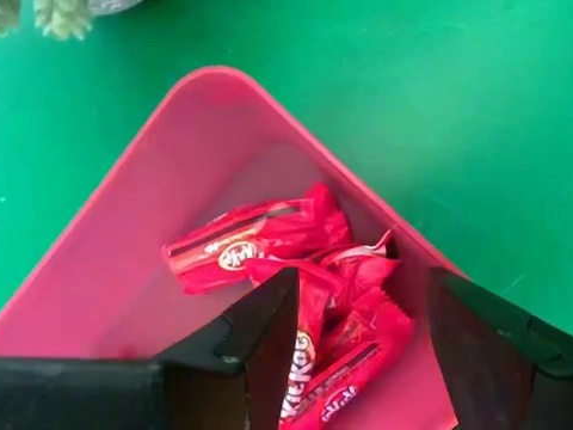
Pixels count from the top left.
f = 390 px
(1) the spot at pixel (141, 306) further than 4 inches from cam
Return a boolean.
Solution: True
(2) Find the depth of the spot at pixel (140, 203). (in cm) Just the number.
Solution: 15.3
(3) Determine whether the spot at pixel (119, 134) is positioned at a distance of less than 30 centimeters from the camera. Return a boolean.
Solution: True
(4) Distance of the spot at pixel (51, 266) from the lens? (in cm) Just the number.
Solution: 14.7
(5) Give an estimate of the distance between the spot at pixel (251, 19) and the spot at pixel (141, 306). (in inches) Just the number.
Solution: 5.9
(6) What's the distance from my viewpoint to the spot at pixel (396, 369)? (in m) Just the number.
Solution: 0.168
